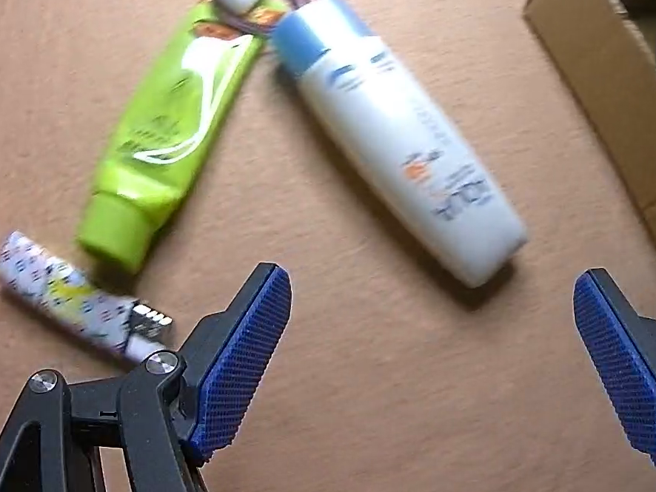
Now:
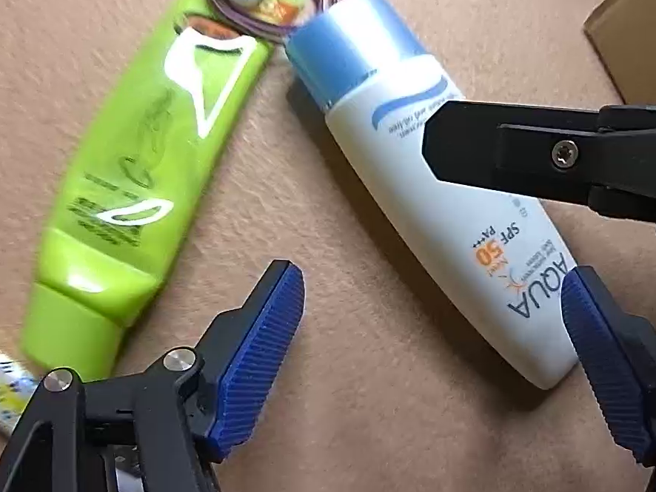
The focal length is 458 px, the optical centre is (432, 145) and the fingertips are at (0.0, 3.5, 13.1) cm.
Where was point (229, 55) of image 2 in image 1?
[231, 48]
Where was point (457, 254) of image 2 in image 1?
[392, 174]
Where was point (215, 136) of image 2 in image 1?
[222, 104]
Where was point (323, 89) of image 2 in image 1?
[295, 64]
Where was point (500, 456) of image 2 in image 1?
[444, 348]
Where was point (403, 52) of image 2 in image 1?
[355, 34]
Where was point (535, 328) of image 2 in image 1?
[462, 232]
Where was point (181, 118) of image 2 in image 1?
[196, 90]
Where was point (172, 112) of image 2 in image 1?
[190, 86]
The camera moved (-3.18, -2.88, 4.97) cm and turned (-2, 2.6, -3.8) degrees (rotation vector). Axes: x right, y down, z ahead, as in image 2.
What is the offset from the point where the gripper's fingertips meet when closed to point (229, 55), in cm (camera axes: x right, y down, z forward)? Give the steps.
In image 1: (231, 48)
Lens distortion: too large to triangulate
Estimated depth ≈ 13.9 cm
Right of the camera ≈ -6.7 cm
Down from the camera ≈ -3.0 cm
From the fingertips = (right, down, depth) − fingertips = (-6.7, -3.0, 13.9) − (0.0, 3.5, 13.1) = (-6.7, -6.5, 0.8) cm
Is that point where the fingertips would close? no
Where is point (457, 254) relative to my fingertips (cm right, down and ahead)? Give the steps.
In image 1: (392, 174)
Lens distortion: small
Corrected for the turn = (392, 174) rotated by (2, -2.6, 3.8) degrees = (370, 155)
Disparity in y = 155 − 254 = -99 px
Pixels from centre = 155 − 145 = 10 px
Depth = (focal length × move down − pixels from centre × move ahead) ÷ disparity = (458 × (-2.88) − 10 × 4.97) ÷ (-99) = (-1319.04 − 49.7) ÷ (-99) = -1368.74 ÷ (-99) = 13.8 cm
Right of the camera = (x − centre x) × depth ÷ focal length = (457 − 432) × 13.8 ÷ 458 = 0.8 cm
Down from the camera = (y − centre y) × depth ÷ focal length = (254 − 145) × 13.8 ÷ 458 = 3.3 cm
From the fingertips = (right, down, depth) − fingertips = (0.8, 3.3, 13.8) − (0.0, 3.5, 13.1) = (0.8, -0.2, 0.7) cm
Is that point where the fingertips would close? maybe
